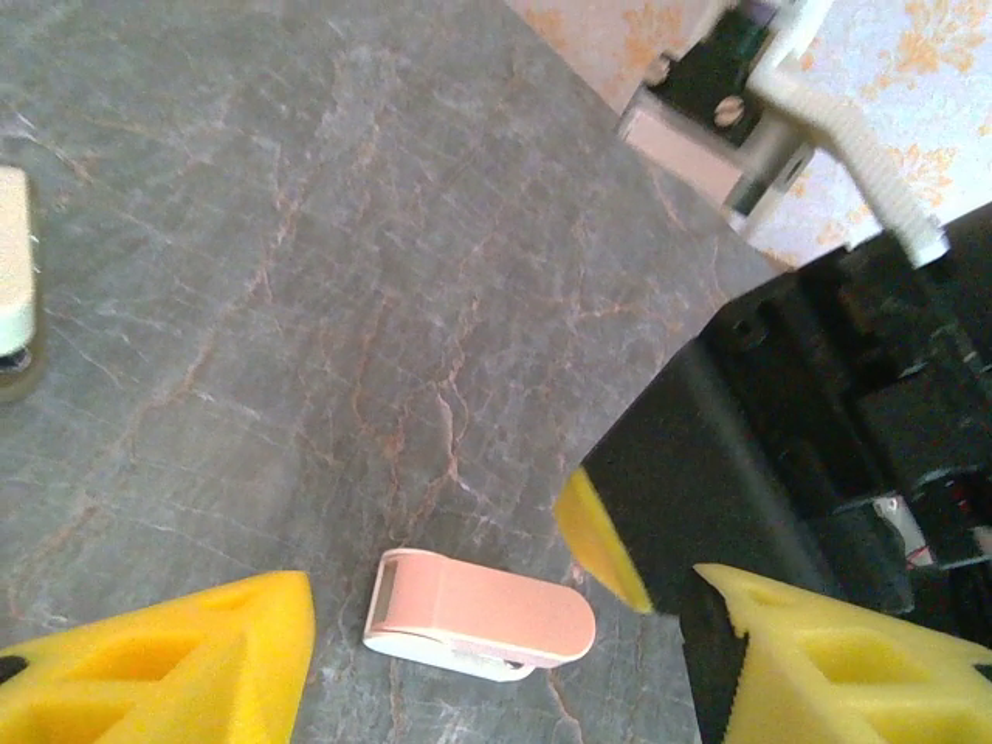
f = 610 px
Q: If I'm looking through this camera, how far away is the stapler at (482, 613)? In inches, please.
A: 7.0 in.
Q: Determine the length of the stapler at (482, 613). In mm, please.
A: 68 mm.
